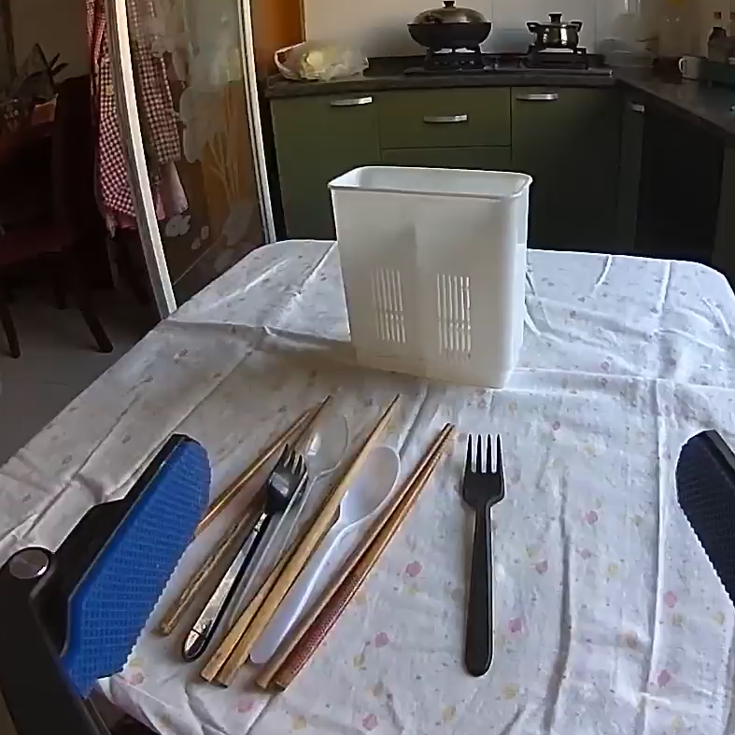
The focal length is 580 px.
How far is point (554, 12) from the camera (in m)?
2.268
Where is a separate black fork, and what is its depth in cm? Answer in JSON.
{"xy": [485, 450], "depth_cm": 38.3}
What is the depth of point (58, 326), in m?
2.030
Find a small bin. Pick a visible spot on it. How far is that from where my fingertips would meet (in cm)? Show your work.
Where the fingertips would meet: pixel (441, 444), depth ≈ 12.9 cm
Small bin: pixel (428, 244), depth ≈ 40.6 cm
Forward = object depth - fingertip depth = 40.6 - 12.9 = 27.7 cm
Right of the fingertips ≈ -0.7 cm
Down from the fingertips ≈ -6.6 cm
Total distance = √(forward² + right² + down²) = √(27.7² + (-0.7)² + (-6.6)²) = 28.5 cm
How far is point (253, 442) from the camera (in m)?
0.400
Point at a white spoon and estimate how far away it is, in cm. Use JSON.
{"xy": [375, 479], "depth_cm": 35.4}
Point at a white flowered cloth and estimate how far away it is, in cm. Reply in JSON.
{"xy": [625, 707], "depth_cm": 20.5}
